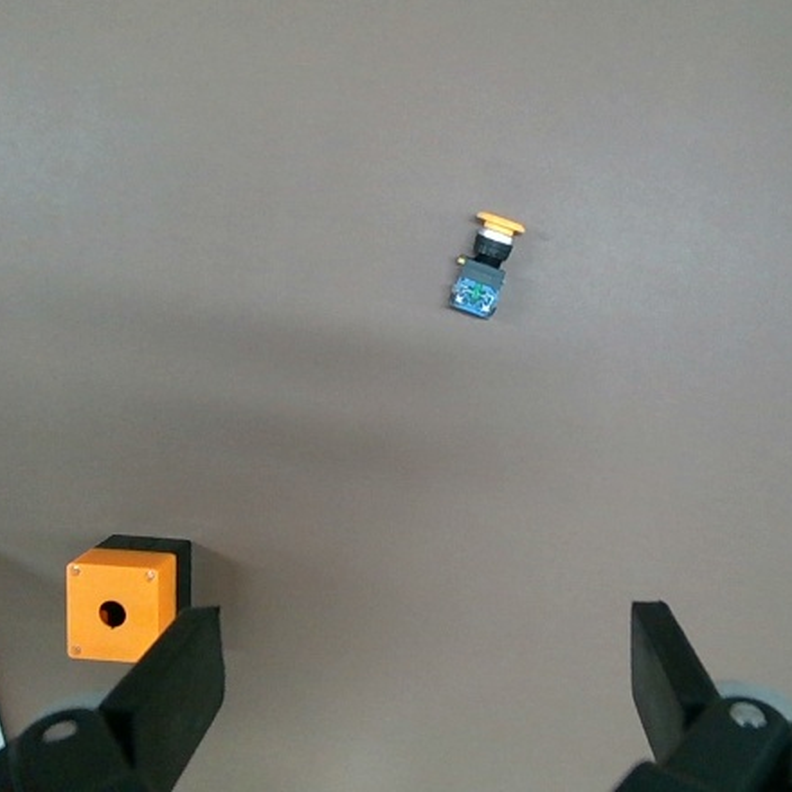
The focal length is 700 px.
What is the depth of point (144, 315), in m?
0.564
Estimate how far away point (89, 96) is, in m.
0.545
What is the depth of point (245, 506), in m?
0.581
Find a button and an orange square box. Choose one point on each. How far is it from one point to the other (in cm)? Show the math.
Button: pixel (485, 270), depth ~ 52.9 cm
Orange square box: pixel (121, 600), depth ~ 52.8 cm
Difference across the image ~ 37.4 cm
Depth difference = 52.9 - 52.8 = 0.1 cm
Total distance = sqrt(difference across the image**2 + depth difference**2) = sqrt(37.4**2 + 0.1**2) = 37.4 cm
